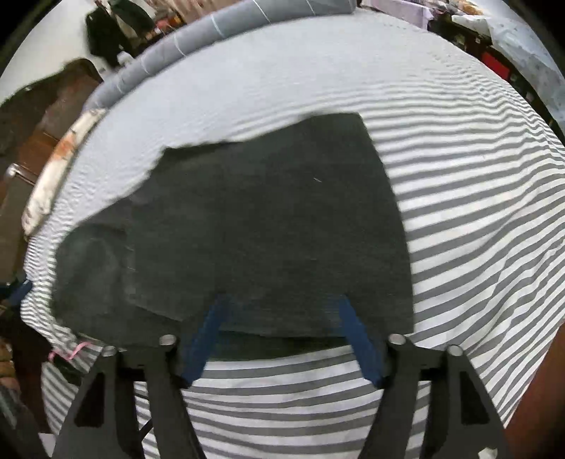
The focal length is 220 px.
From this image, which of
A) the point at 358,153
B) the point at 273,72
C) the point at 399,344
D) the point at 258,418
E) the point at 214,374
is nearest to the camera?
the point at 399,344

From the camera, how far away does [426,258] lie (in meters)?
0.147

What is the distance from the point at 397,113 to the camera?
21.0 centimetres

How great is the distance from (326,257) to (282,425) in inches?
5.42

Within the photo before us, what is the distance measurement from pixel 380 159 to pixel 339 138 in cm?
4.7

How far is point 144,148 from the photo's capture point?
1.068ft

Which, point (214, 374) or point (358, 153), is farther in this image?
point (358, 153)

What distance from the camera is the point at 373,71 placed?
26.0 cm

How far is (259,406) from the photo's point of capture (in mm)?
135

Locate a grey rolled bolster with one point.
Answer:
(219, 25)

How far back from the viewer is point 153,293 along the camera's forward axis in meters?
0.198

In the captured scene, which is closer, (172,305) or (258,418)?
(258,418)

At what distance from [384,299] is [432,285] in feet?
0.147

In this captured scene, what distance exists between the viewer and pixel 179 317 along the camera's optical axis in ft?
0.597

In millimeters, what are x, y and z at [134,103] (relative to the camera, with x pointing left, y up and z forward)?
(532, 490, 538)

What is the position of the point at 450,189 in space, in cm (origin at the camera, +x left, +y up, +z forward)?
(-16.3, 4.8, 16.0)

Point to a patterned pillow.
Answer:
(57, 162)

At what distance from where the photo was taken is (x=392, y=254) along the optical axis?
15.2 centimetres

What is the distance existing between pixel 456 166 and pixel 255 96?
29.4 cm

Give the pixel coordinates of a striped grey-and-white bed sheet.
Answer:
(476, 197)
